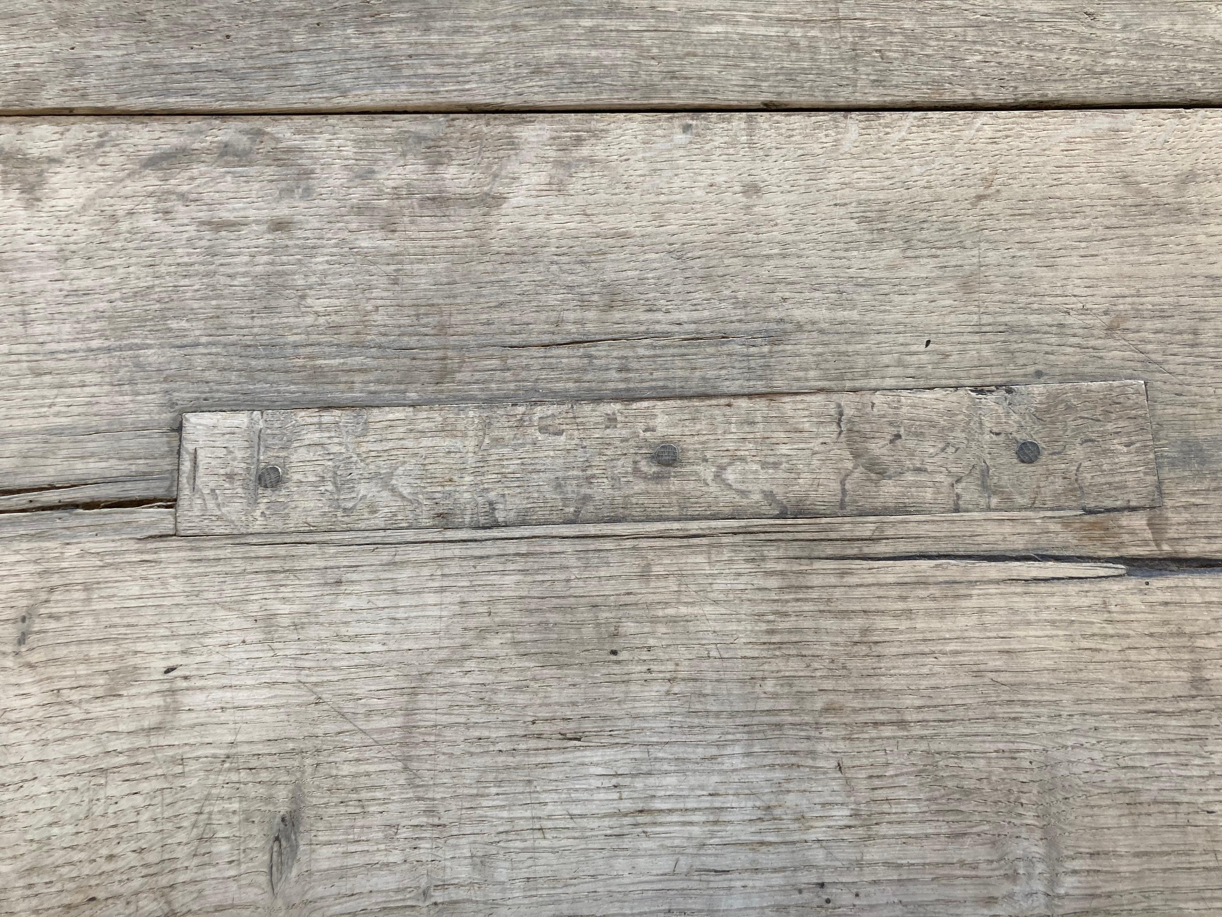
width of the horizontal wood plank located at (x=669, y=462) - 3.6 centimeters
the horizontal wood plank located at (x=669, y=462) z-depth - 29.5 centimeters
